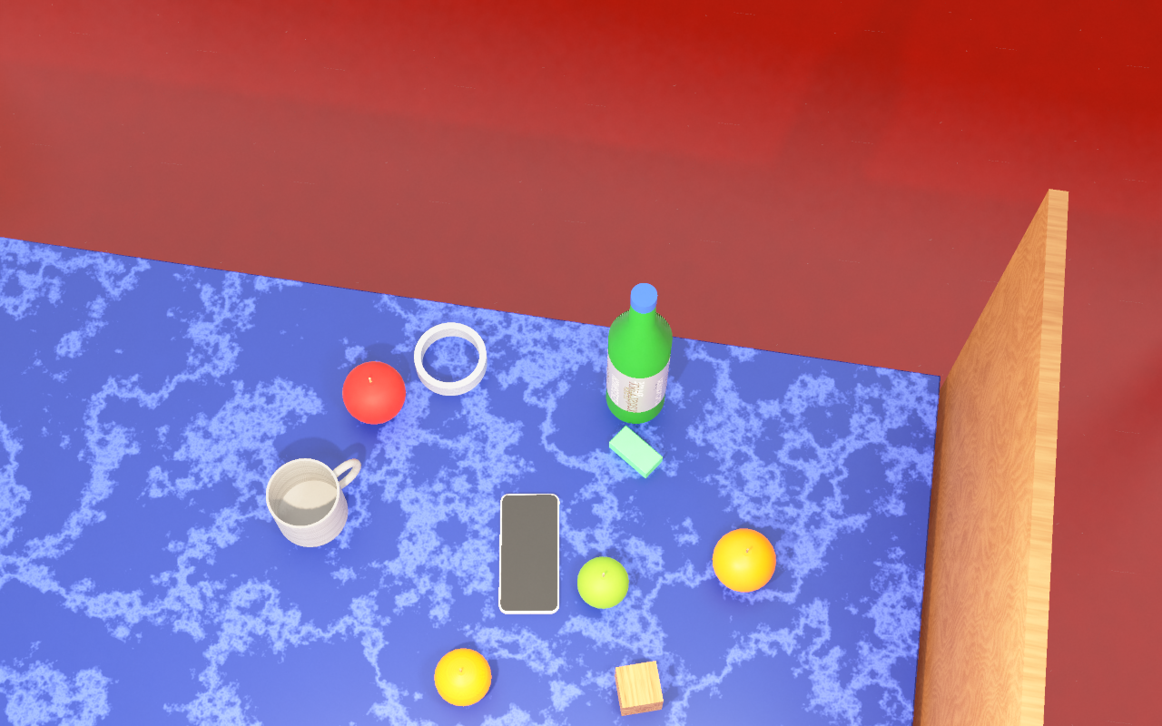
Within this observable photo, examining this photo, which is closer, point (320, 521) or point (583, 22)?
point (320, 521)

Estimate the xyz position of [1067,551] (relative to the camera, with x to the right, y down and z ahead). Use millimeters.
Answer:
(845, 327, 2783)

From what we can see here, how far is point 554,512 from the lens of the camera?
199.6 cm

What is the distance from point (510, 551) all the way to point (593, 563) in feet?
0.372

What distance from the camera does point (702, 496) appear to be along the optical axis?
2.013 metres

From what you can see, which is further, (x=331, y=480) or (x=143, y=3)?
(x=143, y=3)

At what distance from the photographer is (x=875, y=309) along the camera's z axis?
2966 millimetres

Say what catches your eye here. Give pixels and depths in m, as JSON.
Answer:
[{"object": "phone", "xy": [529, 554], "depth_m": 1.975}]

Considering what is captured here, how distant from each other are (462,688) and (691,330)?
4.009 ft

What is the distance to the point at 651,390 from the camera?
1.958 m

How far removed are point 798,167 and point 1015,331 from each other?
1420 mm

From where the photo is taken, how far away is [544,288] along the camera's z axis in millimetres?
2983

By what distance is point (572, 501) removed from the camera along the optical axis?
2011 mm

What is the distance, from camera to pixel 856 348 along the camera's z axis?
115.58 inches

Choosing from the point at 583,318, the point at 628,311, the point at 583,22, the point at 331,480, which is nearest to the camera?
the point at 628,311

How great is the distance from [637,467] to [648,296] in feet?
0.995

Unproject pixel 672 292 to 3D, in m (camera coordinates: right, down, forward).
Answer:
(0.170, -0.131, 2.980)

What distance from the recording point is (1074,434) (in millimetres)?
2869
